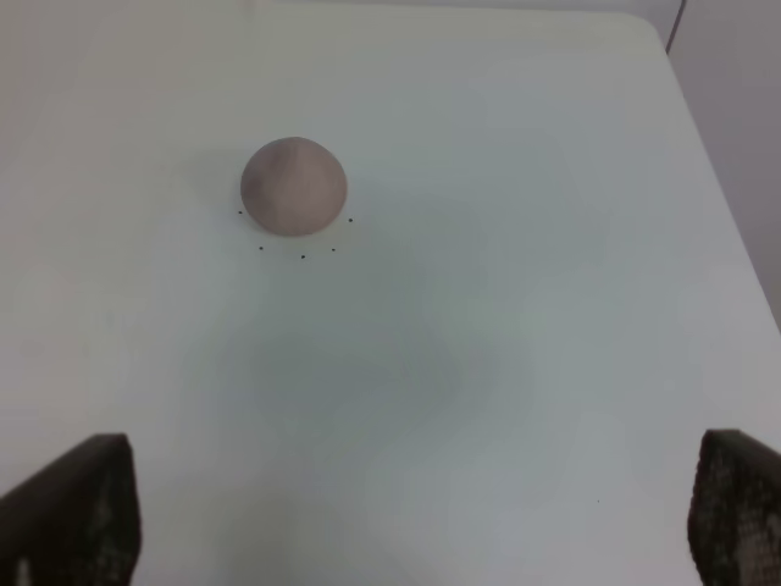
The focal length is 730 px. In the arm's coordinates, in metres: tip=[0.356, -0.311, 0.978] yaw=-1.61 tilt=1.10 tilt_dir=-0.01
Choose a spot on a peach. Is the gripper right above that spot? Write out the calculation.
Peach: at (293, 183)
Where the gripper would land: below the image
Offset right in the image ~ -0.073 m
Offset up in the image ~ 0.299 m
Image right, in the arm's axes = (cos(yaw), sin(yaw)) = (cos(-1.61), sin(-1.61)) = (-0.039, -0.999)
Image up, in the arm's axes = (-sin(yaw), cos(yaw)) = (0.999, -0.039)
Move = offset right * image right + offset up * image up = -0.073 * (-0.039, -0.999) + 0.299 * (0.999, -0.039) = (0.302, 0.061) m
Target = tip + move = (0.356, -0.311) + (0.302, 0.061) = (0.658, -0.250) m
Length of the move = sqrt(0.302**2 + 0.061**2) = 0.308 m
Lined up (within 0.02 m)? 0.308 >= 0.02, so no
